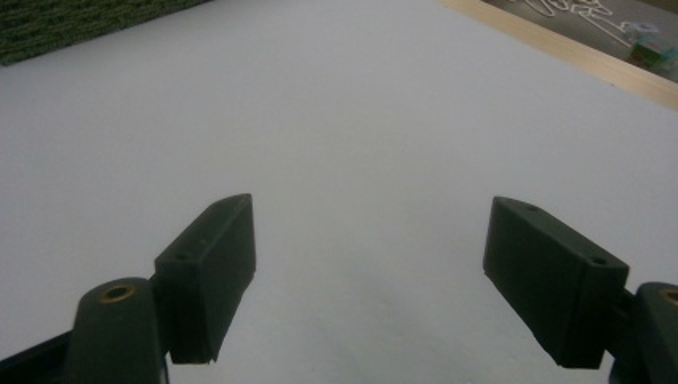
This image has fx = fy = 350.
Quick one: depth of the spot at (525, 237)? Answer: It's roughly 8.2 cm from the lens.
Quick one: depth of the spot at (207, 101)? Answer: It's roughly 30.0 cm from the lens.
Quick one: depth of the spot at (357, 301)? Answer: It's roughly 19.8 cm from the lens.
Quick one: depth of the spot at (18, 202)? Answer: It's roughly 23.3 cm from the lens.
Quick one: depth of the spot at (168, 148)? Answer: It's roughly 26.7 cm from the lens.
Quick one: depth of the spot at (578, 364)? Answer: It's roughly 7.0 cm from the lens.
